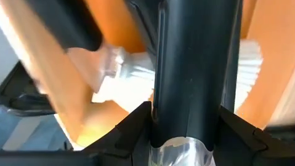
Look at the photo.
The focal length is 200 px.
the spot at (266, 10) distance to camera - 0.176 m.
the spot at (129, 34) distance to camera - 0.192 m.
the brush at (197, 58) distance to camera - 0.069 m.
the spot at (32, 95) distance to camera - 0.217 m.
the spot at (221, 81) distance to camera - 0.075 m.
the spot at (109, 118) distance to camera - 0.221 m.
